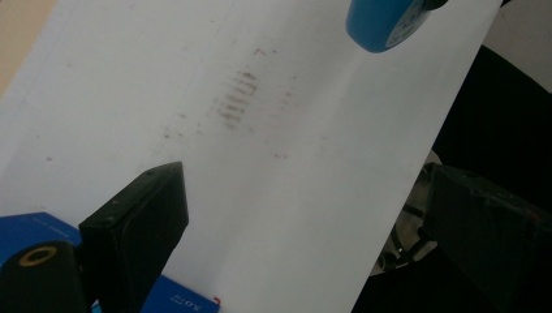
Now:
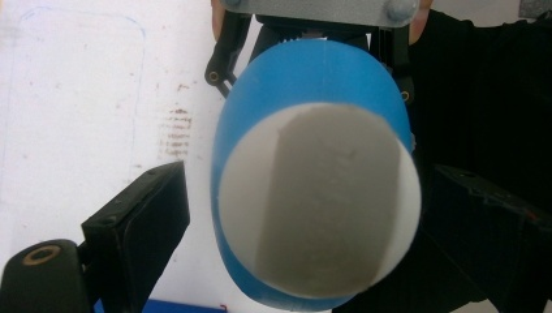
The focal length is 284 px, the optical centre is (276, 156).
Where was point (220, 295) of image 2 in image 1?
[217, 288]
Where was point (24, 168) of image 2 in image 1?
[63, 77]
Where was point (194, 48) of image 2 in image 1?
[285, 18]
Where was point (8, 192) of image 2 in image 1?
[37, 96]
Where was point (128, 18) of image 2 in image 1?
out of view
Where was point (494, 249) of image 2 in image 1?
on the gripper
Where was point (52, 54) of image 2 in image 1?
out of view
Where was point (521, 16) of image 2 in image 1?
out of view
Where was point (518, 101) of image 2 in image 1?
out of view
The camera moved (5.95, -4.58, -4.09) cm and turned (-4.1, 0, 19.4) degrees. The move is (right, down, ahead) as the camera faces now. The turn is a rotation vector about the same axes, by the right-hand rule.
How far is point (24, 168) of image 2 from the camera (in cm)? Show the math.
In image 1: (63, 77)
Lens distortion: small
Without the rotation = (63, 77) rotated by (4.1, 0, -19.4) degrees = (42, 132)
Disparity in y = 132 - 168 = -36 px
Pixels from centre = 132 - 156 = -24 px
Depth = (focal length * move down - pixels from centre * move ahead) / disparity = (284 * (-4.58) - (-24) * (-4.09)) / (-36) = (-1300.72 - 98.16) / (-36) = -1398.88 / (-36) = 38.9 cm
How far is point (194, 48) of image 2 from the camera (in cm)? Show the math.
In image 1: (285, 18)
Lens distortion: small
Without the rotation = (285, 18) rotated by (4.1, 0, -19.4) degrees = (234, -3)
Disparity in y = -3 - 48 = -51 px
Pixels from centre = -3 - 156 = -159 px
Depth = (focal length * move down - pixels from centre * move ahead) / disparity = (284 * (-4.58) - (-159) * (-4.09)) / (-51) = (-1300.72 - 650.31) / (-51) = -1951.03 / (-51) = 38.3 cm
